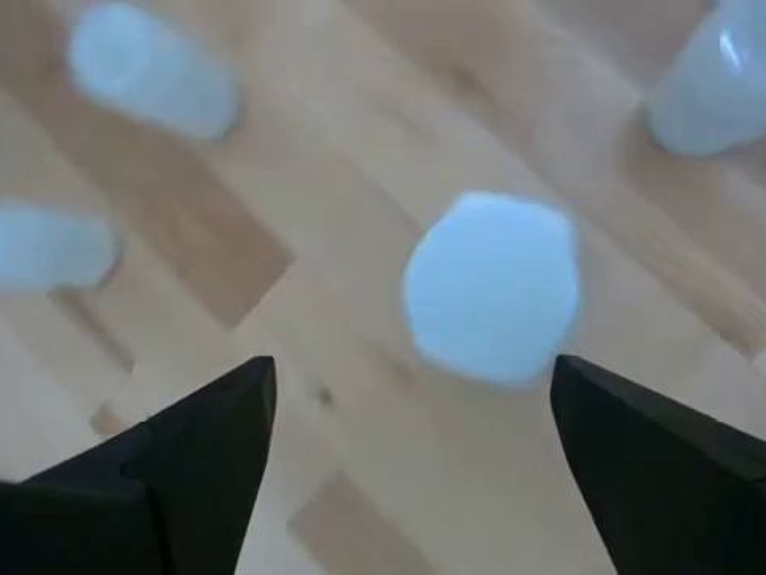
In the real world, how long is the white bottle at (147, 72) in cm? Answer: It's about 6.5cm long.
For a 2cm opening, is the white bottle at (147, 72) narrow enough? Write 1 for yes and 0 for no. Answer: 0
I want to know how far the white bottle at (147, 72) is from the camera. (Unit: cm) Answer: Roughly 16.9cm from the viewpoint.
